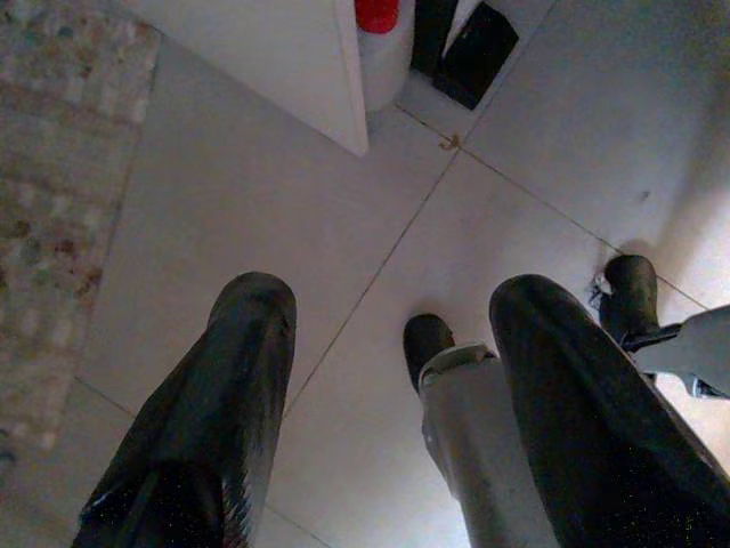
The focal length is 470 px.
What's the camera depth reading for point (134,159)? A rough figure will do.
641 millimetres
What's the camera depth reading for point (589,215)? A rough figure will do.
610 millimetres
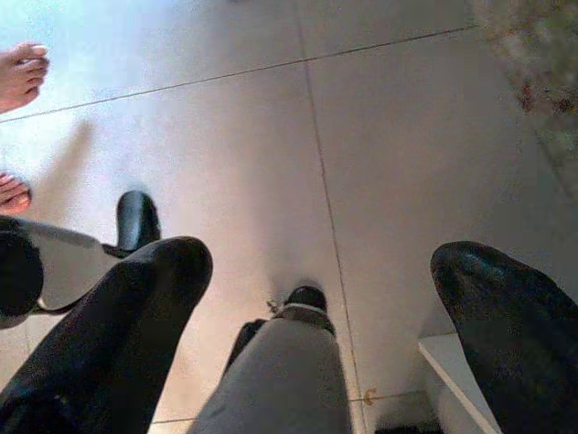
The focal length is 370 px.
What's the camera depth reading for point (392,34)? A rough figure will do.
563 millimetres
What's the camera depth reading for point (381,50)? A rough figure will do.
564 millimetres
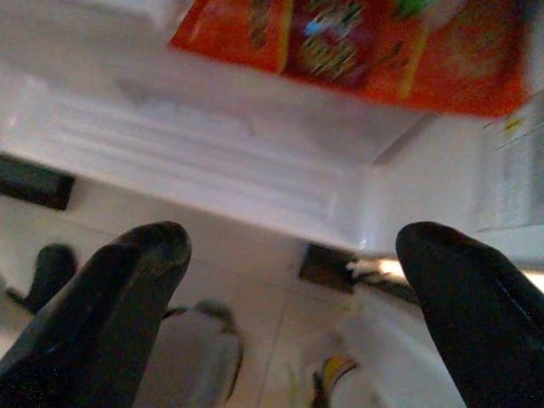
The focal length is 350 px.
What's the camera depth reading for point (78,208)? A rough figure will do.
580 millimetres
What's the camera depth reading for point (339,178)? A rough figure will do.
450 millimetres
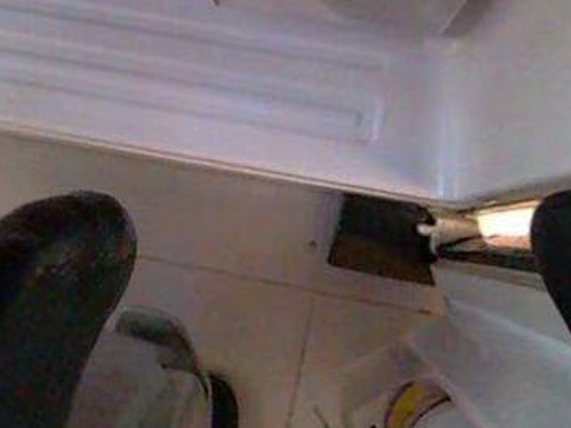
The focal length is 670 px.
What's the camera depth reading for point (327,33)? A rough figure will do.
458 millimetres
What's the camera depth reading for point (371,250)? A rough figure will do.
568 millimetres
